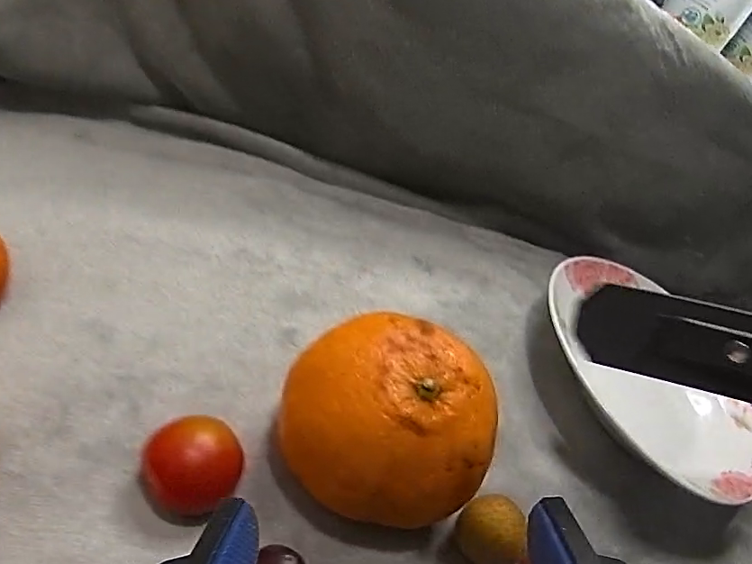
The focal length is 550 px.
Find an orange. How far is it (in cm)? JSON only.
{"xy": [386, 426], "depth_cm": 15.9}
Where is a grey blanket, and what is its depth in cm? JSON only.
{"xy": [431, 40], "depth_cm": 26.9}
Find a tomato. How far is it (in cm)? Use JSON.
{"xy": [191, 463], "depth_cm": 15.5}
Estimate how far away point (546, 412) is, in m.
0.270
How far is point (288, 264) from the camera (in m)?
0.263
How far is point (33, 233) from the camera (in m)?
0.207
